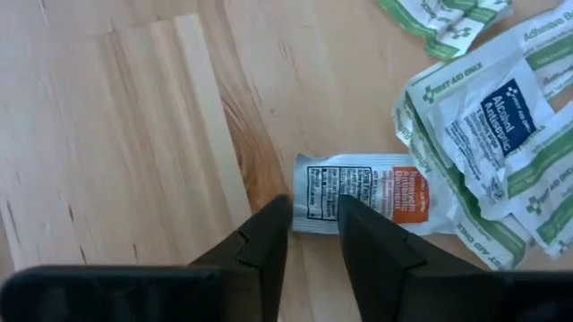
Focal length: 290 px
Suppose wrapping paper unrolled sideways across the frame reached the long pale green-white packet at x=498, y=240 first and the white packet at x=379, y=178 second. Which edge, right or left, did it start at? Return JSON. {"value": "right"}
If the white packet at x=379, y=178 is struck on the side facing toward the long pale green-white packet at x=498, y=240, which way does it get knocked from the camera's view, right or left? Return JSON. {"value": "left"}
